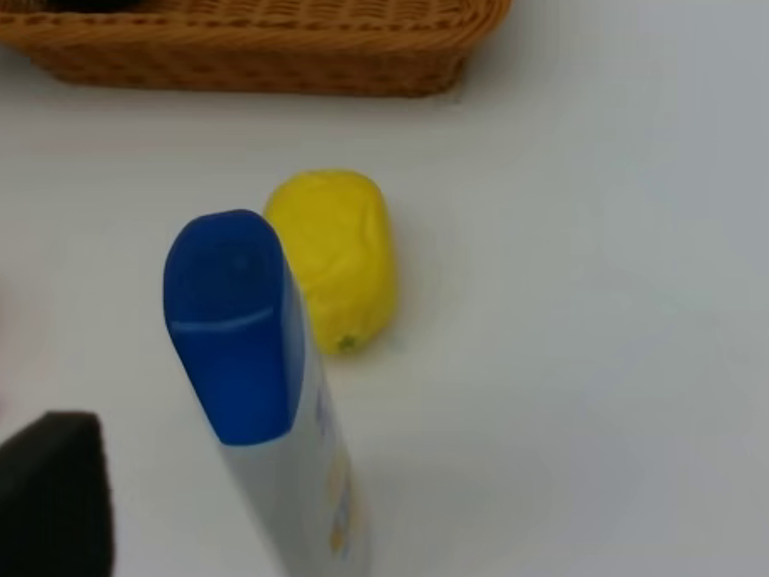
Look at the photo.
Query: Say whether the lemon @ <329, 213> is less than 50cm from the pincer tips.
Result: yes
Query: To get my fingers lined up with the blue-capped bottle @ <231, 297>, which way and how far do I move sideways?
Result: 6.0cm to the left
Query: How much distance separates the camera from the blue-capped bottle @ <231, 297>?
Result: 25.0cm
